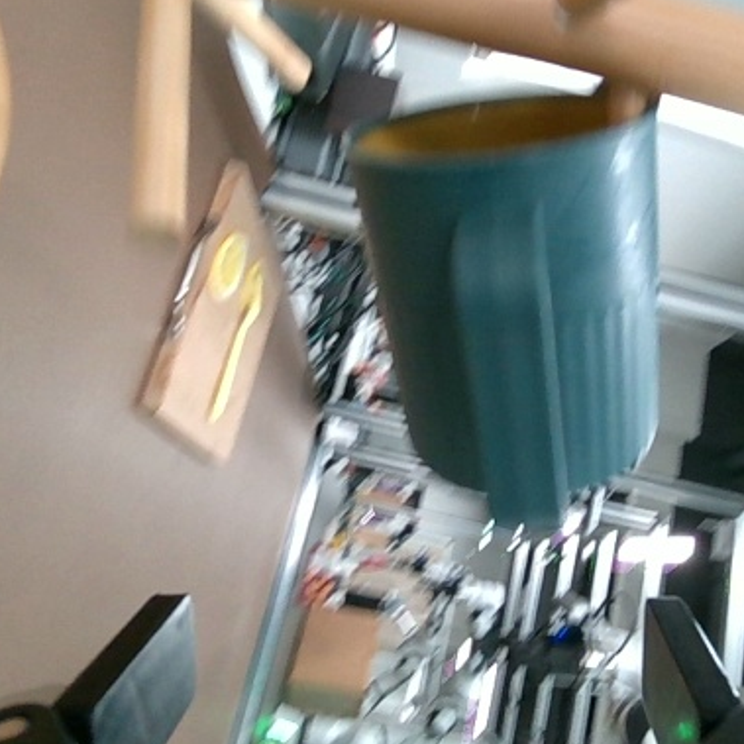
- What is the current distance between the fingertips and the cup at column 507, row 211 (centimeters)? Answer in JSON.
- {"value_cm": 8.7}
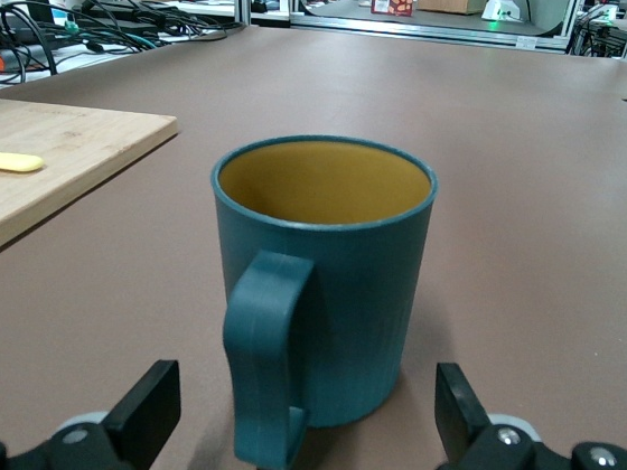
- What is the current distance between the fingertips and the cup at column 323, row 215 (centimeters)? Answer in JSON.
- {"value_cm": 6.7}
